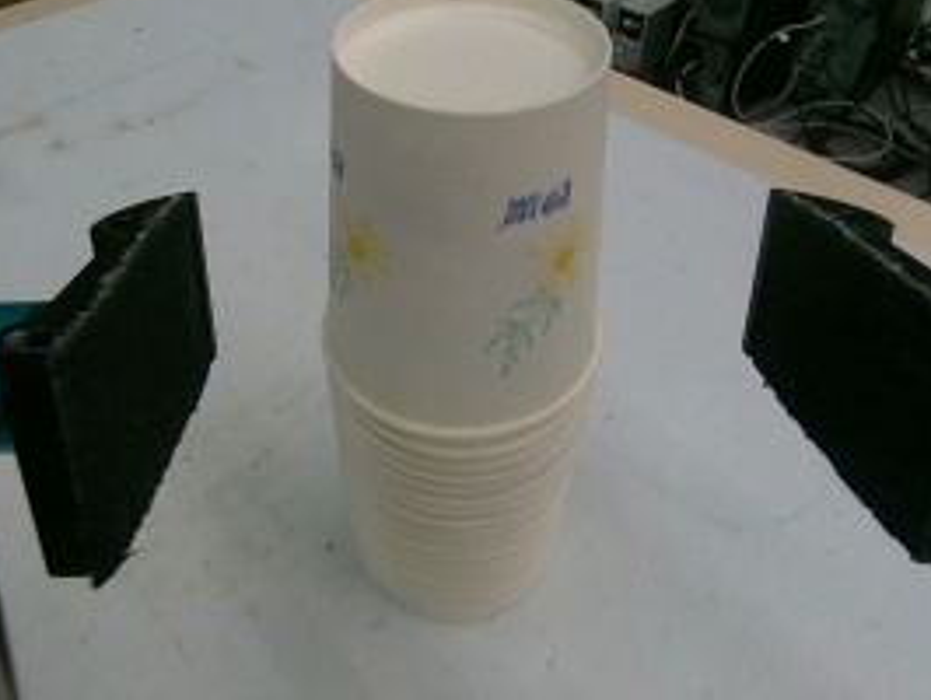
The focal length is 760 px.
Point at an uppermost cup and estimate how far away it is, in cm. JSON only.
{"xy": [467, 61], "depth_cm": 14.8}
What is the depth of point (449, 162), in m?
0.132
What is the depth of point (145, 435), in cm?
8.7
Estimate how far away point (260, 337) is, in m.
0.338
